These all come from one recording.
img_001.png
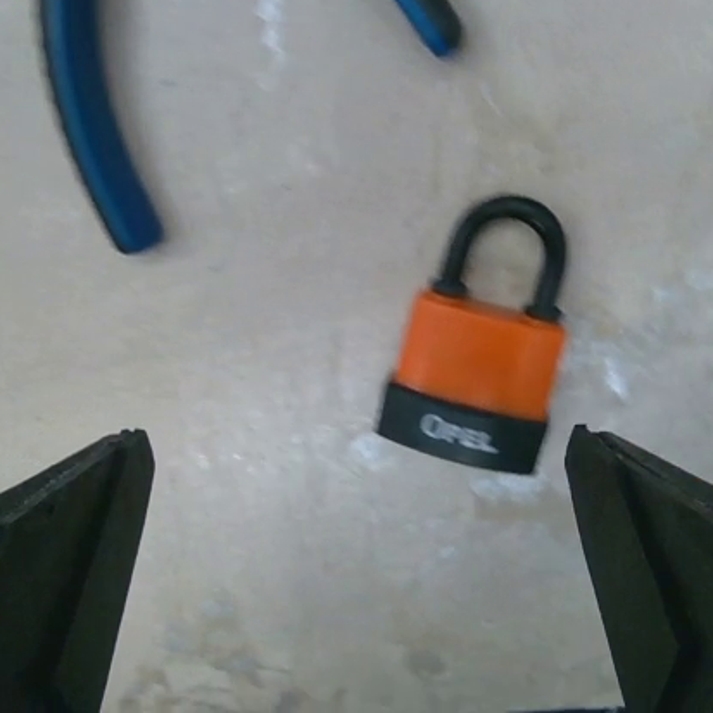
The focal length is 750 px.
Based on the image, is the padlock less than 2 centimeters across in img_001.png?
No.
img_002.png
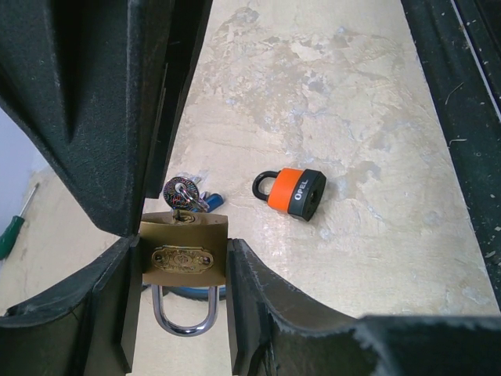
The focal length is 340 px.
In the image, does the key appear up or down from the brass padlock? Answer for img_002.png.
Up.
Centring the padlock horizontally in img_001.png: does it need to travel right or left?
Left.
